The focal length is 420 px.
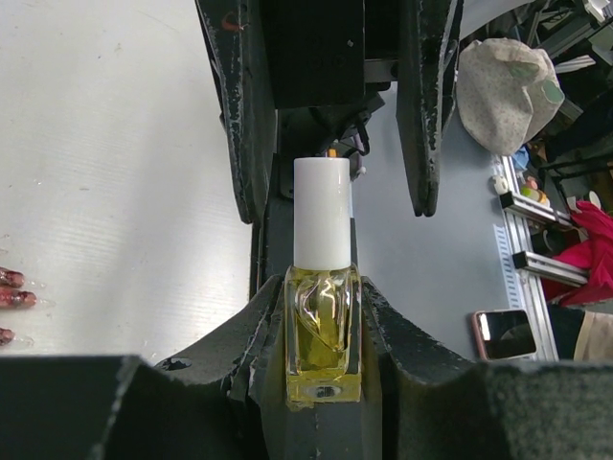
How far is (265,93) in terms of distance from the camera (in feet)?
0.526

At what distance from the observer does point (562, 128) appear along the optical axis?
294.4 cm

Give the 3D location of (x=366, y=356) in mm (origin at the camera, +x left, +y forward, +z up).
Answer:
(-15, 101, -31)

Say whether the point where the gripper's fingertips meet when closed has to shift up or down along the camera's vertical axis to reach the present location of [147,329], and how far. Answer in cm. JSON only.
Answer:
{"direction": "down", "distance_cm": 6.9}

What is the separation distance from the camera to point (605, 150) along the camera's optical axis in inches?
120.23

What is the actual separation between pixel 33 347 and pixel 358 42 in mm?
326

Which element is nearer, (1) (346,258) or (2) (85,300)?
(1) (346,258)

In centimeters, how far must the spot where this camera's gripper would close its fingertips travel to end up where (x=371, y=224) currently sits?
44.3

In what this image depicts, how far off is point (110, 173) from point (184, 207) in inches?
2.95

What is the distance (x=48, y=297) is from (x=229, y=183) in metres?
0.210

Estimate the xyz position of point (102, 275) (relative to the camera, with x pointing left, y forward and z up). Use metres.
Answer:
(0.178, 0.373, -0.040)

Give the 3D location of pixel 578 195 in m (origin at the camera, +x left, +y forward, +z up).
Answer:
(-2.252, 3.290, 0.290)

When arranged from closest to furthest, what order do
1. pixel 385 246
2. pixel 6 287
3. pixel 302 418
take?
pixel 6 287, pixel 302 418, pixel 385 246

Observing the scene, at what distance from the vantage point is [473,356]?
0.607 meters

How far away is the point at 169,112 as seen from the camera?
46.8cm

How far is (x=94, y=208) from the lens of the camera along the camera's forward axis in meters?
0.389

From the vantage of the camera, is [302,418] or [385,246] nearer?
[302,418]

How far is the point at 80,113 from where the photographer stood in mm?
414

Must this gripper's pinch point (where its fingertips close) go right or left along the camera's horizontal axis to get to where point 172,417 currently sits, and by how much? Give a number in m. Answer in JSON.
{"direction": "left", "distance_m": 0.020}

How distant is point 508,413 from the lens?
0.030 meters

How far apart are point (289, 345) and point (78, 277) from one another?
31.4cm

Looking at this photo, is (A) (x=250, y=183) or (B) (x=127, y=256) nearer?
(A) (x=250, y=183)

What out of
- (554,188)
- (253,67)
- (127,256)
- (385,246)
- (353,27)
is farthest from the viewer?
(554,188)

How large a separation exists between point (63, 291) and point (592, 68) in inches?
125.77

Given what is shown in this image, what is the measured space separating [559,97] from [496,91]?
0.119 m

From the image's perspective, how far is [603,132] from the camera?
2780 millimetres

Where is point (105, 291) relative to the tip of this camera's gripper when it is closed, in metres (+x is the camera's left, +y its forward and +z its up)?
(0.181, 0.220, -0.034)
